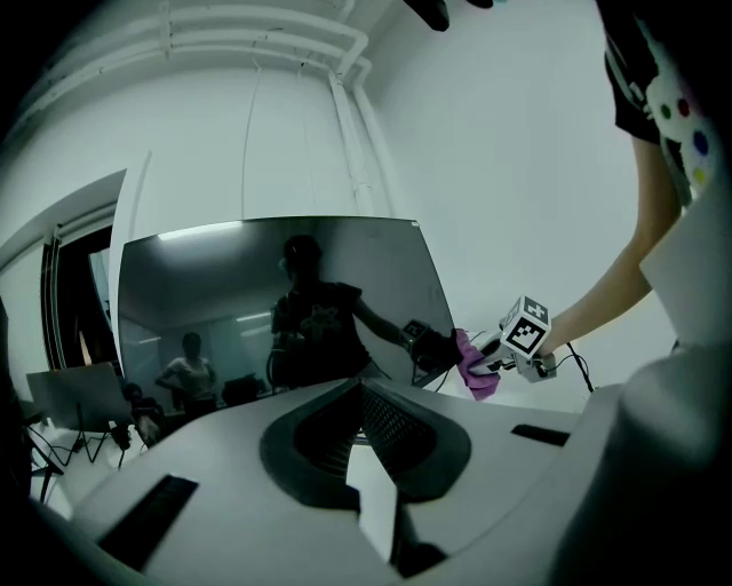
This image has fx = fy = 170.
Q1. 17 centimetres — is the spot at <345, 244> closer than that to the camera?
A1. no

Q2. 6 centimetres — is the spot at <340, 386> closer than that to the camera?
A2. no

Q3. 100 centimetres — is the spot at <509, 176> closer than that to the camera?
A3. yes

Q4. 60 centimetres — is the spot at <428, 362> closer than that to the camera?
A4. yes

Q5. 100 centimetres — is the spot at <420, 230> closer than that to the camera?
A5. yes

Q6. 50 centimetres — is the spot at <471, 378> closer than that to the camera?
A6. yes

